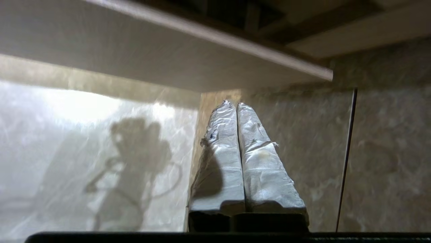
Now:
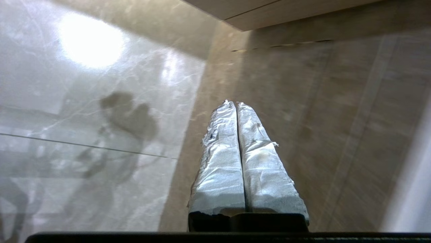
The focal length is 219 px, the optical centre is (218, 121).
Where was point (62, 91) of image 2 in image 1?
[32, 175]
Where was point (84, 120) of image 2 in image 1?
[64, 202]
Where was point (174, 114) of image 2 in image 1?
[170, 171]
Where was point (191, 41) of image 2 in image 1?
[176, 87]
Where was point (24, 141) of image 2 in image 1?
out of view
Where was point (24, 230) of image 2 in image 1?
out of view
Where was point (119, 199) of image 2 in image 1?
out of view
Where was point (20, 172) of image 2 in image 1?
out of view
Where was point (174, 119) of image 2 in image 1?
[170, 176]
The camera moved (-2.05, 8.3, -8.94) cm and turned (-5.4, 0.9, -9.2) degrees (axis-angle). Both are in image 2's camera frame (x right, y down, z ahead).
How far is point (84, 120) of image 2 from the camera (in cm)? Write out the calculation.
In image 1: (64, 202)
Lens distortion: small
With the camera's turn undone = (64, 202) rotated by (5.4, -0.9, 9.2) degrees = (53, 155)
Parallax in y = 155 − 120 = 35 px
Pixels from centre = 155 − 121 = 34 px
Depth = (focal length × move down − pixels from centre × move ahead) / parallax = (219 × 8.3 − 34 × (-8.94)) / 35 = (1817.7 − (-303.96)) / 35 = 2121.66 / 35 = 60.6 cm
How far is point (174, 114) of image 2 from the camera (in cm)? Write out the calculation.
In image 1: (170, 171)
Lens distortion: small
With the camera's turn undone = (170, 171) rotated by (5.4, -0.9, 9.2) degrees = (161, 141)
Parallax in y = 141 − 114 = 27 px
Pixels from centre = 141 − 121 = 20 px
Depth = (focal length × move down − pixels from centre × move ahead) / parallax = (219 × 8.3 − 20 × (-8.94)) / 27 = (1817.7 − (-178.8)) / 27 = 1996.5 / 27 = 73.9 cm
